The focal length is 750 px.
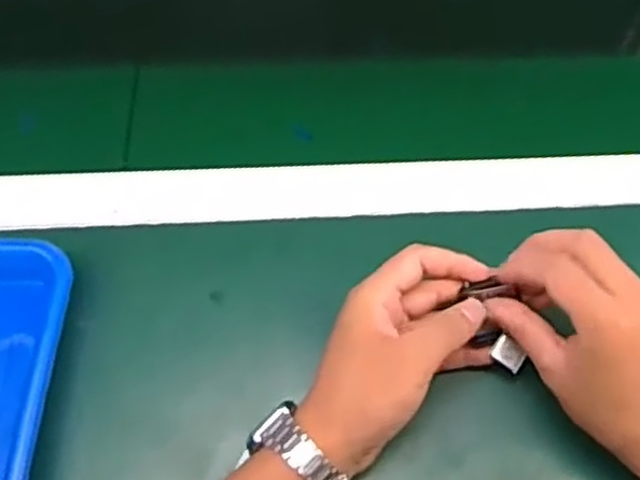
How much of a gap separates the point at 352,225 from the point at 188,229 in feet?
0.359

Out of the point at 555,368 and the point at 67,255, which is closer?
the point at 555,368

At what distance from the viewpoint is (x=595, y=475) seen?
431 mm

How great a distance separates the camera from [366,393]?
1.271ft

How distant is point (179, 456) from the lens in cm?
46.6

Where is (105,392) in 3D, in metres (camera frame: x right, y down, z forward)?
(-0.124, 0.088, 0.468)

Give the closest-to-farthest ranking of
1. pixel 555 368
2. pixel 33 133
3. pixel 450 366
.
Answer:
pixel 555 368, pixel 450 366, pixel 33 133

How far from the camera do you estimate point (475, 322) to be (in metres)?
0.419

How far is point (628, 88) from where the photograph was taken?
558mm

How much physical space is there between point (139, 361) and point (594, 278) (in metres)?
0.274

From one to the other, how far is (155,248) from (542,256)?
246 mm

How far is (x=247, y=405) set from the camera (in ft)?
1.599

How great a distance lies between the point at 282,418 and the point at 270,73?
0.269m

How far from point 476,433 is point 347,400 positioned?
3.92 inches

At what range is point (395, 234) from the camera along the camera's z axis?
51.7 centimetres

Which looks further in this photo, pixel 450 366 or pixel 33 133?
pixel 33 133

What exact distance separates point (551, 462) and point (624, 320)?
110mm

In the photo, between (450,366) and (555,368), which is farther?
(450,366)

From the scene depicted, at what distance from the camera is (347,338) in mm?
407

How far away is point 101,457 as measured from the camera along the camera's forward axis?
1.489ft

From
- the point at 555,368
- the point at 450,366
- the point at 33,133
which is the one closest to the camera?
the point at 555,368

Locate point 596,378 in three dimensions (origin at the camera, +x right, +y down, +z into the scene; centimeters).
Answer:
(14.0, 7.0, 37.4)

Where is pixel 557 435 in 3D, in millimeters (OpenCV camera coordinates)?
(140, 114, 440)
